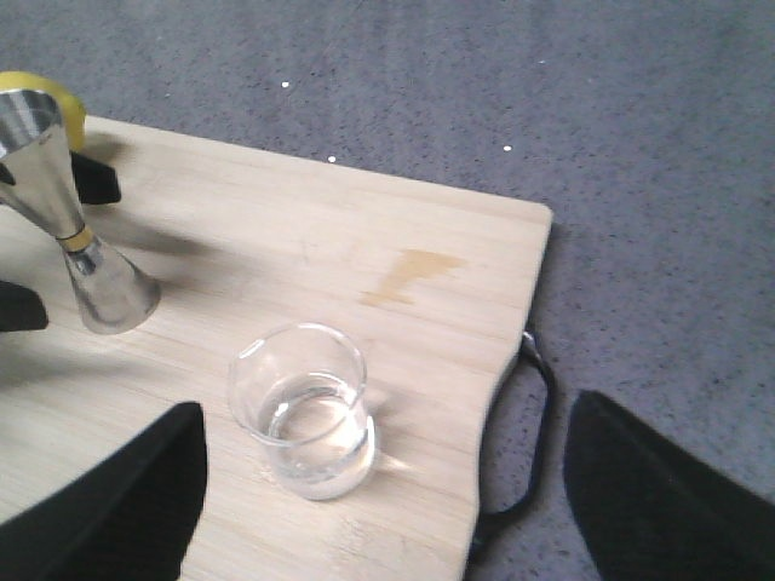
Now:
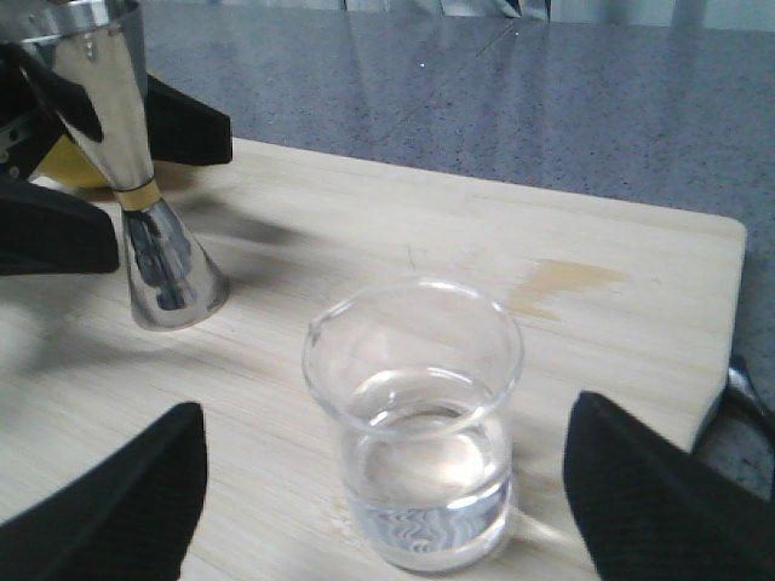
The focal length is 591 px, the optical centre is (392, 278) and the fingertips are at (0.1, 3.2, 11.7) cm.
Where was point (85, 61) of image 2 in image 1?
[26, 165]
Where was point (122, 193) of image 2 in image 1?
[63, 240]
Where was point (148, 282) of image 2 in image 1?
[92, 300]
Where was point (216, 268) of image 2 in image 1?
[145, 276]
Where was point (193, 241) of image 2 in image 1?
[123, 261]
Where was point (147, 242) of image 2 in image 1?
[87, 272]
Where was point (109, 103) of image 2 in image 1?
[47, 187]
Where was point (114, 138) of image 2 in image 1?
[53, 208]
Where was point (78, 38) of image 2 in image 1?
[19, 151]
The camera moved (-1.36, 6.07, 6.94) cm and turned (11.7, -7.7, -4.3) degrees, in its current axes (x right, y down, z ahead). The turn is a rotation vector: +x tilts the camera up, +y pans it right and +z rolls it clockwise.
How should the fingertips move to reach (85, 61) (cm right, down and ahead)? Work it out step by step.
Same point in image 1: (26, 165)
Lens distortion: small
Without the rotation = (26, 165) rotated by (-11.7, 7.7, 4.3) degrees = (138, 269)
Disparity in y = 269 - 61 = 208 px
Pixels from centre = 269 - 278 = -9 px
Depth = (focal length * move down - pixels from centre * move ahead) / disparity = (591 * 6.07 - (-9) * 6.94) / 208 = (3587.37 - (-62.46)) / 208 = 3649.83 / 208 = 17.5 cm
Right of the camera ~ -9.0 cm
Down from the camera ~ -6.3 cm
Offset = (right, down, depth) - fingertips = (-9.0, -6.3, 17.5) - (0.1, 3.2, 11.7) = (-9.1, -9.5, 5.8) cm
Between the fingers? no
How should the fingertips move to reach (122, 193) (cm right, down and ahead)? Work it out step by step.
Same point in image 1: (63, 240)
Lens distortion: small
Without the rotation = (63, 240) rotated by (-11.7, 7.7, 4.3) degrees = (159, 340)
Disparity in y = 340 - 193 = 147 px
Pixels from centre = 340 - 278 = 62 px
Depth = (focal length * move down - pixels from centre * move ahead) / disparity = (591 * 6.07 - 62 * 6.94) / 147 = (3587.37 - 430.28) / 147 = 3157.09 / 147 = 21.5 cm
Right of the camera = (x - centre x) * depth / focal length = (122 - 392) * 21.5 / 591 = -9.8 cm
Down from the camera = (y - centre y) * depth / focal length = (193 - 278) * 21.5 / 591 = -3.1 cm
Offset = (right, down, depth) - fingertips = (-9.8, -3.1, 21.5) - (0.1, 3.2, 11.7) = (-9.9, -6.3, 9.8) cm
Between the fingers? no
